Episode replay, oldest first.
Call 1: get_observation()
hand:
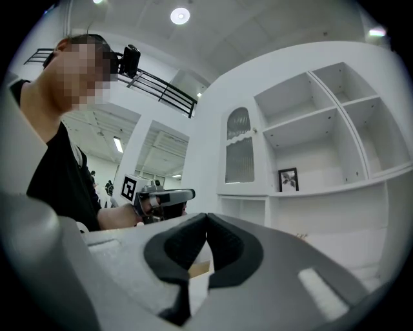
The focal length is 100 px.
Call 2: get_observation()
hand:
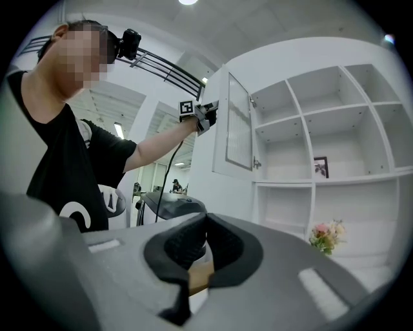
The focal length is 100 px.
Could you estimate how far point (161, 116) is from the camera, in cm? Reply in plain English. Point (161, 116) appears at a camera distance of 202 centimetres.
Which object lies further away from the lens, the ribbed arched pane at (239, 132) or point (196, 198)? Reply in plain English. Comparing how far the ribbed arched pane at (239, 132) and point (196, 198) are from the camera, the farther is point (196, 198).
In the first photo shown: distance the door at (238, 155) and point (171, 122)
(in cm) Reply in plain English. The actual distance between the door at (238, 155) and point (171, 122) is close to 166 centimetres.
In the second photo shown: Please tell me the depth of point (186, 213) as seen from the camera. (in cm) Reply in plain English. The range from the camera to point (186, 213) is 65 centimetres.
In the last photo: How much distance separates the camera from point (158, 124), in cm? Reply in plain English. Point (158, 124) has a depth from the camera of 231 centimetres.
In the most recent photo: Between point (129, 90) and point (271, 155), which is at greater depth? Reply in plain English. Of point (129, 90) and point (271, 155), the more distant from the viewpoint is point (129, 90).
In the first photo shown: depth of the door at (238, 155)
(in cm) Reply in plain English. The door at (238, 155) is at a depth of 54 centimetres.
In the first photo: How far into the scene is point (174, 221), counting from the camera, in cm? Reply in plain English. Point (174, 221) has a depth from the camera of 8 centimetres.
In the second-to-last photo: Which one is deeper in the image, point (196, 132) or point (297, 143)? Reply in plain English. Out of point (297, 143) and point (196, 132), the one further from the camera is point (196, 132).
